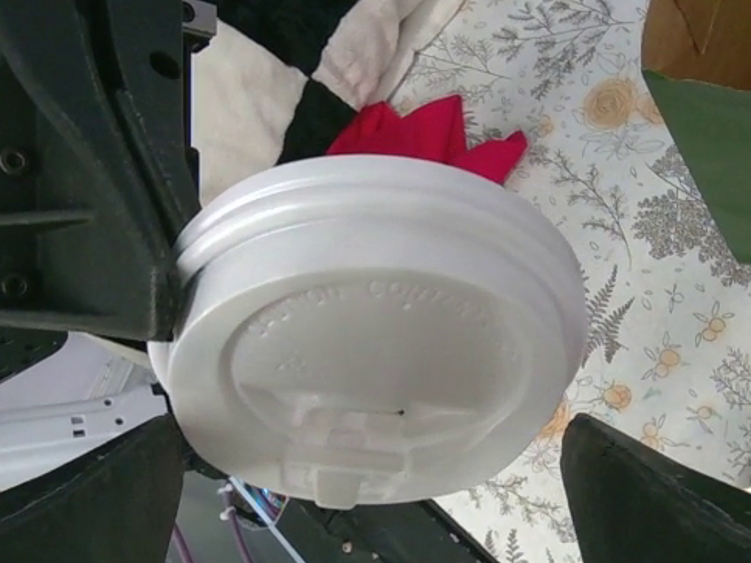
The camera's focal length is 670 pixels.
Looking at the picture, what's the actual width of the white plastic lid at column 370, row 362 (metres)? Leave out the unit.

0.072

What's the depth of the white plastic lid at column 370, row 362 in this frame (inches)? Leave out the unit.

4.8

